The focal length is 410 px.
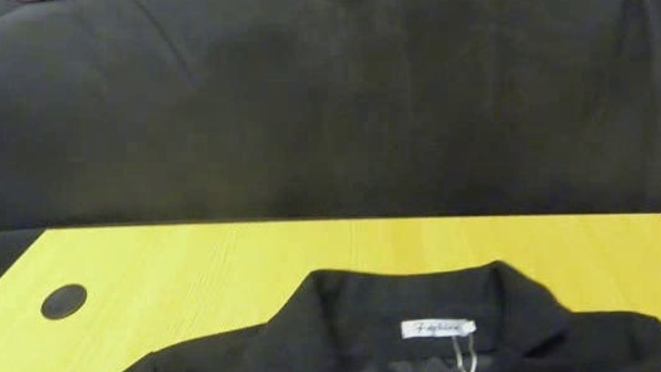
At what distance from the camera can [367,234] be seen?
0.395 meters

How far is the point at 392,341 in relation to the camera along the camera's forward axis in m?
0.261

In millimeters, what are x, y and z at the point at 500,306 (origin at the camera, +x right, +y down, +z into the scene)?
(129, 87, 273)

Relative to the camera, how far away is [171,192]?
489mm

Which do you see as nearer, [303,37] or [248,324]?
[248,324]

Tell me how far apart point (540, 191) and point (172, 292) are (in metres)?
0.426

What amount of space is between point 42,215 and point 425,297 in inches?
21.50

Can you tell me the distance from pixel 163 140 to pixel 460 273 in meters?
0.356

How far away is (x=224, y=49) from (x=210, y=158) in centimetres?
14.6

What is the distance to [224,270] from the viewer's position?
349 millimetres

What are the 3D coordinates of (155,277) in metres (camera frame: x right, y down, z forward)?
(-0.156, 0.091, 0.340)

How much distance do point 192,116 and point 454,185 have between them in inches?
11.94

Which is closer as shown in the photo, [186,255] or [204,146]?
[186,255]

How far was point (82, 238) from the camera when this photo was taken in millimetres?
410

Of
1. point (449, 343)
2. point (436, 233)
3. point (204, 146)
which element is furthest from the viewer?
point (204, 146)

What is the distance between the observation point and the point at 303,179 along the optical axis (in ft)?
1.551

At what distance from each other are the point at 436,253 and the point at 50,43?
49.7 centimetres

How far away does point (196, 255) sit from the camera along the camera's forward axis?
0.372 meters

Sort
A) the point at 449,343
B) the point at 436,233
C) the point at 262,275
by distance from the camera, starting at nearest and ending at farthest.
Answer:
the point at 449,343 < the point at 262,275 < the point at 436,233

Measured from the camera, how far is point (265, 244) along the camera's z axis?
0.385 m

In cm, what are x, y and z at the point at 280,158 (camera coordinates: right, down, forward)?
(-5.4, -3.5, 46.4)

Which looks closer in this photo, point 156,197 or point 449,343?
point 449,343

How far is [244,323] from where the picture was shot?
0.288 m
